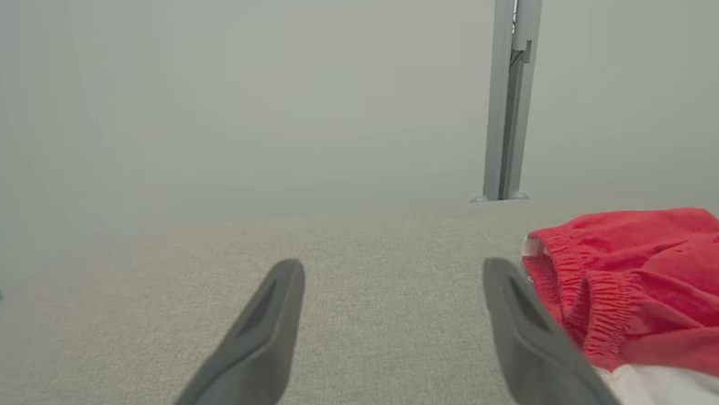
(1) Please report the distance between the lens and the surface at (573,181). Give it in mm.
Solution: Maybe 801 mm.
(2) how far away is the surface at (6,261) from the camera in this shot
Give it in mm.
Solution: I'd say 844 mm.
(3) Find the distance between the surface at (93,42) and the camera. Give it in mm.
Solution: Around 693 mm.
